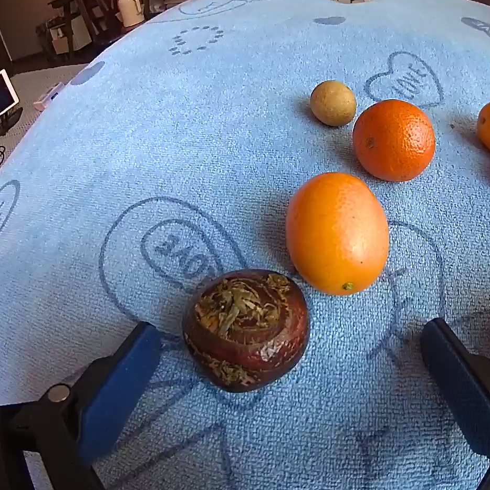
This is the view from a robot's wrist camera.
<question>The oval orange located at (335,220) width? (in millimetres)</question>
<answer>35</answer>
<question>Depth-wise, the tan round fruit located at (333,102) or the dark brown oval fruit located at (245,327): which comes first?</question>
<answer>dark brown oval fruit</answer>
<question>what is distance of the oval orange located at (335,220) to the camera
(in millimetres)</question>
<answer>102</answer>
